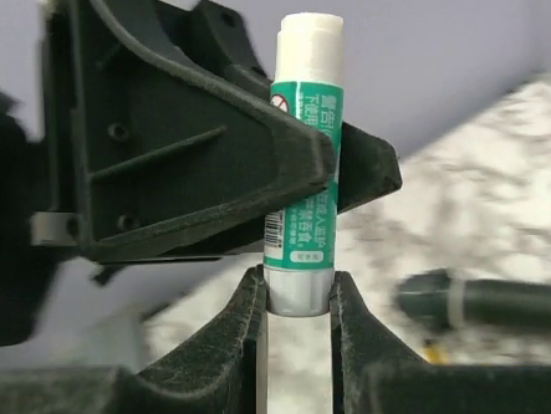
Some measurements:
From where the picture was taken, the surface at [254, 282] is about 0.130 m away.
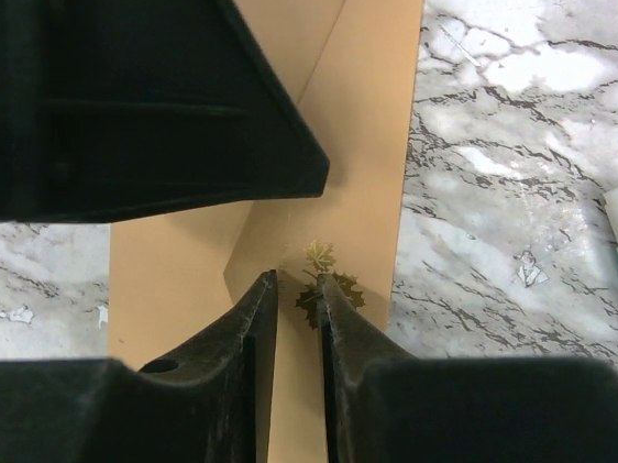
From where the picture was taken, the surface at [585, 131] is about 0.129 m away.
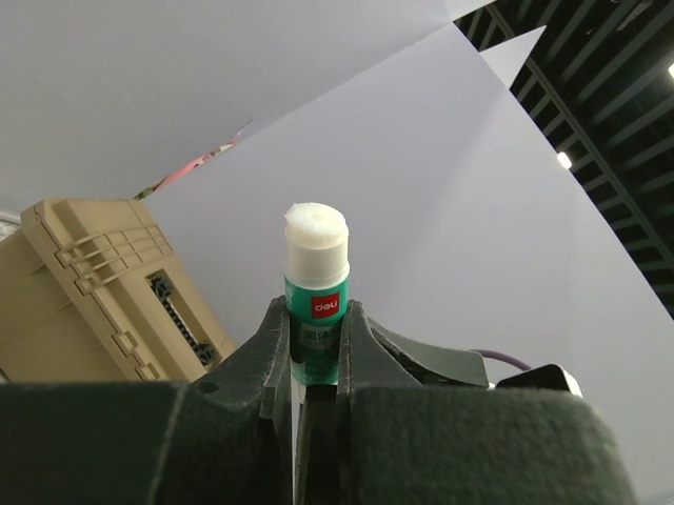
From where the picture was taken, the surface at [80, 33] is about 0.507 m away.
